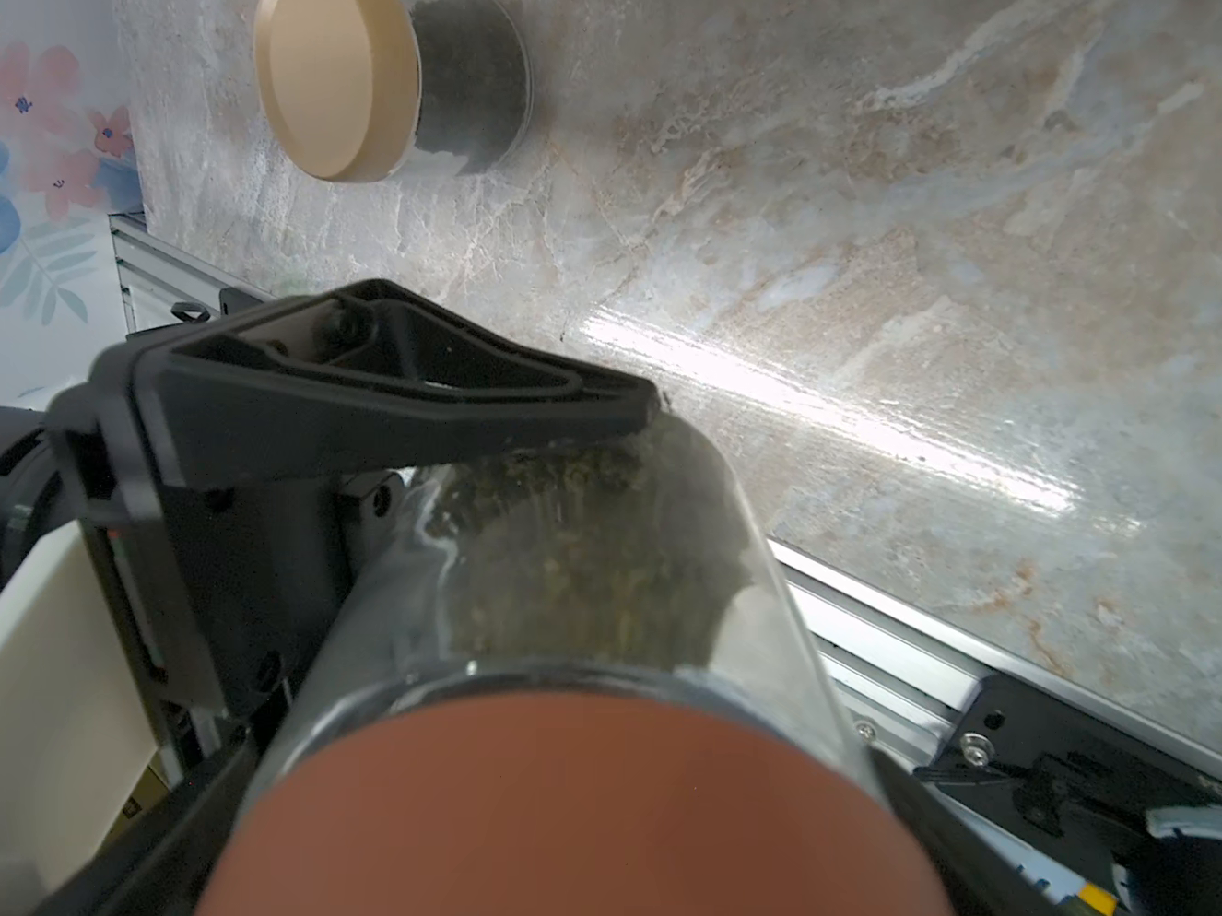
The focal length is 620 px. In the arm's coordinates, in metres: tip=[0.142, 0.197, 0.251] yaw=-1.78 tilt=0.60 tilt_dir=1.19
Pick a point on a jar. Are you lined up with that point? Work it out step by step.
Jar: pixel (395, 86)
Going straight down, the gripper lands at: (857, 378)
Gap right in the image ≈ -0.175 m
Gap up in the image ≈ 0.112 m
Image right, in the arm's axes = (cos(yaw), sin(yaw)) = (cos(-1.78), sin(-1.78)) = (-0.208, -0.978)
Image up, in the arm's axes = (-sin(yaw), cos(yaw)) = (0.978, -0.208)
Move = gap right × image right + gap up × image up = -0.175 × (-0.208, -0.978) + 0.112 × (0.978, -0.208) = (0.146, 0.148) m
New position = tip + move = (0.142, 0.197) + (0.146, 0.148) = (0.288, 0.345) m
Length of the move = √(0.146² + 0.148²) = 0.208 m
Lined up (within 0.02 m)? 0.208 ≥ 0.02, so no
